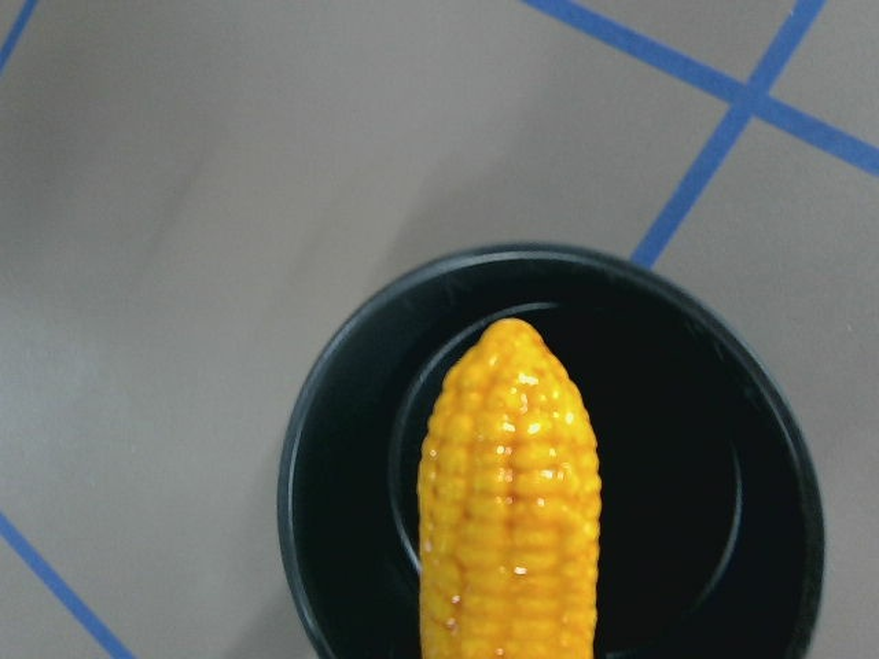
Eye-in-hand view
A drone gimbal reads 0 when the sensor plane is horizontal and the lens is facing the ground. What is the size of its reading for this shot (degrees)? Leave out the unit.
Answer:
18
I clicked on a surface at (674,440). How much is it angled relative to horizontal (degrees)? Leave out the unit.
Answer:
7
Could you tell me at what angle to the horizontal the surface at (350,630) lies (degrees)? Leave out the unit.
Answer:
87
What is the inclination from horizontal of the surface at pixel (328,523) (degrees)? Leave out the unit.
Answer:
89
